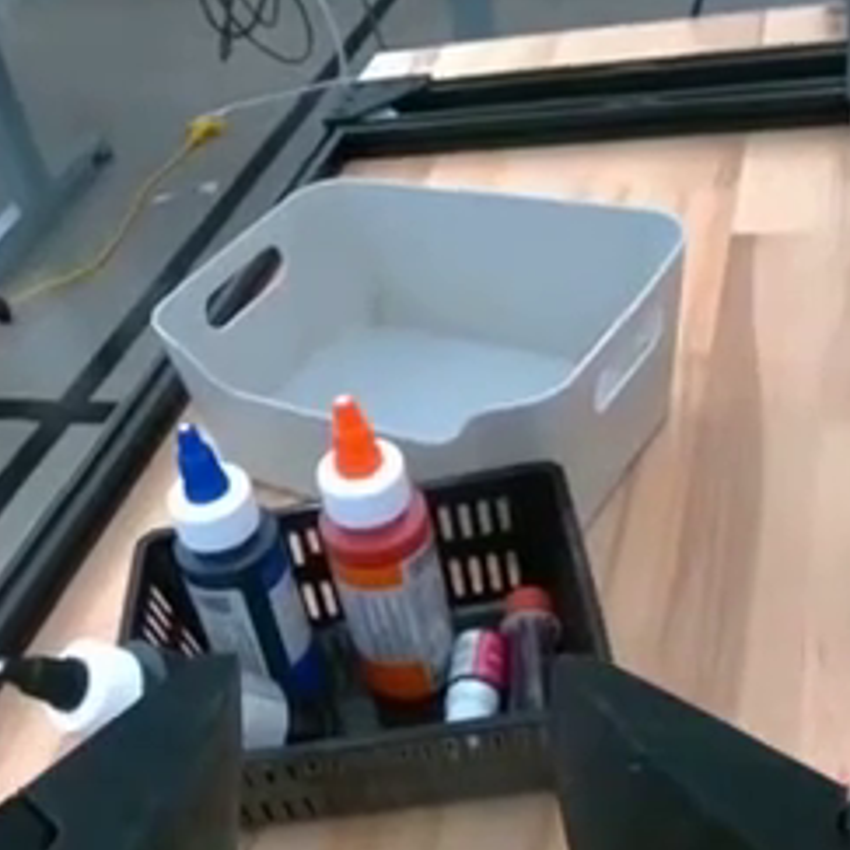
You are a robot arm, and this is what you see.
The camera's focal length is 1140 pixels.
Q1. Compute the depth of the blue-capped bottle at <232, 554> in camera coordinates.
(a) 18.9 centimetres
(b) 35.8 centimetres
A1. b

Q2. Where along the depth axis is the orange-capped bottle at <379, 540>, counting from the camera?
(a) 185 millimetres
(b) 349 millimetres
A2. b

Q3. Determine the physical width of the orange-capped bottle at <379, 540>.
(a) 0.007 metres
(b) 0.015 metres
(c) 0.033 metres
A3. c

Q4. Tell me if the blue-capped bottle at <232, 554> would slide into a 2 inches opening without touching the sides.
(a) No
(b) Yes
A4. b

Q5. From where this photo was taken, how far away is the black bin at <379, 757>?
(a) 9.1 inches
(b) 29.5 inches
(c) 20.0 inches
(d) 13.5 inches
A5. d

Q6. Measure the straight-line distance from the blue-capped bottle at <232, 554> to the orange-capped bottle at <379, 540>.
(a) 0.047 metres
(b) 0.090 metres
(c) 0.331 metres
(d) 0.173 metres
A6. a

